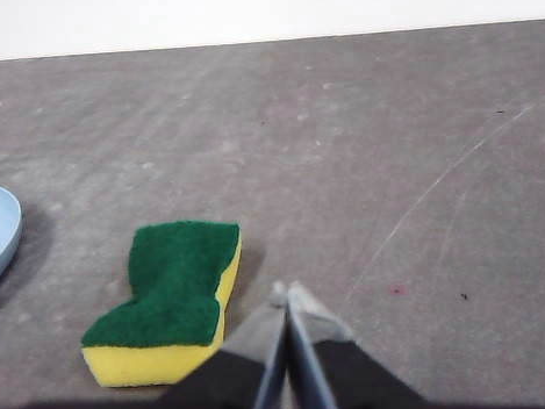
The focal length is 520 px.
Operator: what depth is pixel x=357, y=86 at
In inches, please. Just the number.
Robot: 22.5
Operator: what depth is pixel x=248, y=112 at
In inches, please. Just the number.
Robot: 21.7
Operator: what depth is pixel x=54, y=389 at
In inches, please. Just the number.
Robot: 10.9
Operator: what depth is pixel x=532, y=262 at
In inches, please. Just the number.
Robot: 12.0
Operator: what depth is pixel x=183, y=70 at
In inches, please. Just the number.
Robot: 27.5
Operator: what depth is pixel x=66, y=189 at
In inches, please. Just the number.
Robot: 18.1
